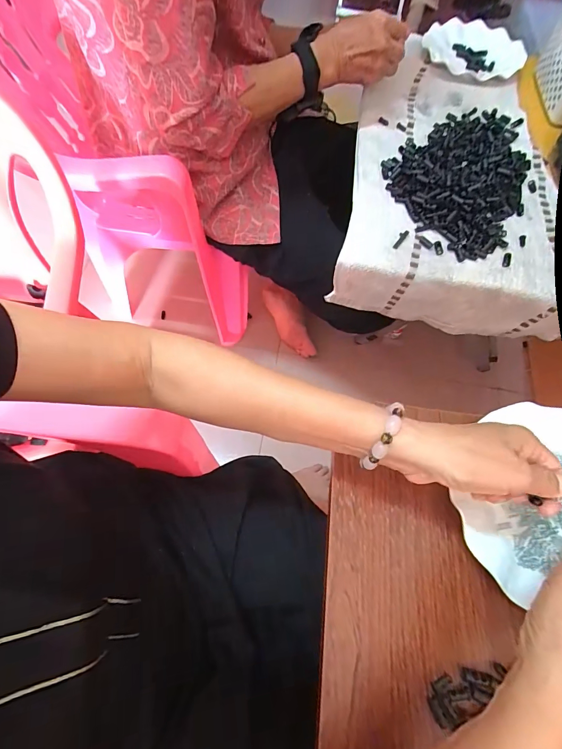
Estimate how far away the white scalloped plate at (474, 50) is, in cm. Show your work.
Edges: (422, 36), (526, 60)
Physical size ≈ 20.1 cm
Size in pixels = √((526 - 422)² + (60 - 36)²) = 107 px
Focal length ≈ 370 px
Depth = focal length · physical size / size in pixels = 370 · 20.1 / 107 = 69.5 cm
